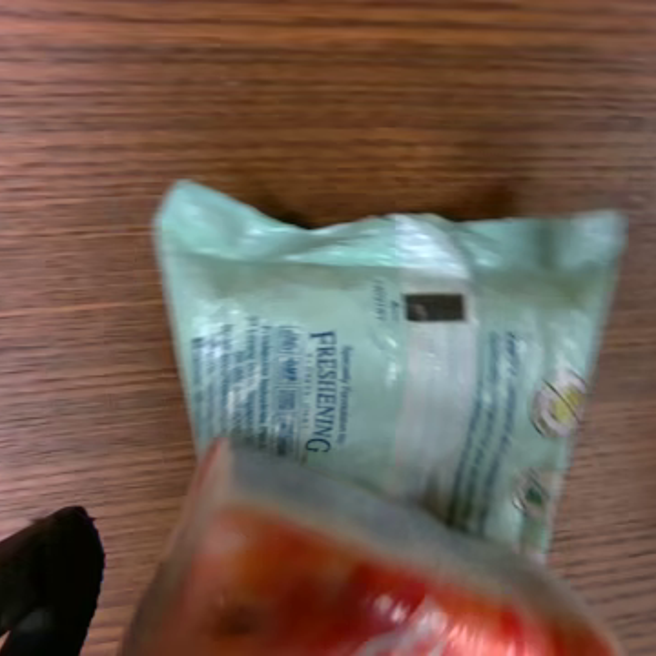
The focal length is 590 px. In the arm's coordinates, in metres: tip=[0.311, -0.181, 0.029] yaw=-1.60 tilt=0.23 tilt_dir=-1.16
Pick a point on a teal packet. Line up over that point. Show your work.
Teal packet: at (389, 336)
Spot straight below the gripper: (390, 538)
Error right in the image ≈ 0.002 m
Error up in the image ≈ 0.029 m
Image right, in the arm's axes = (cos(yaw), sin(yaw)) = (cos(-1.60), sin(-1.60)) = (-0.029, -1.000)
Image up, in the arm's axes = (-sin(yaw), cos(yaw)) = (1.000, -0.029)
Move = error right × image right + error up × image up = 0.002 × (-0.029, -1.000) + 0.029 × (1.000, -0.029) = (0.029, -0.003) m
Goal = tip + move = (0.311, -0.181) + (0.029, -0.003) = (0.340, -0.184) m
Length of the move = √(0.029² + (-0.003)²) = 0.029 m
Lined up already (within 0.02 m)? 0.029 ≥ 0.02, so no
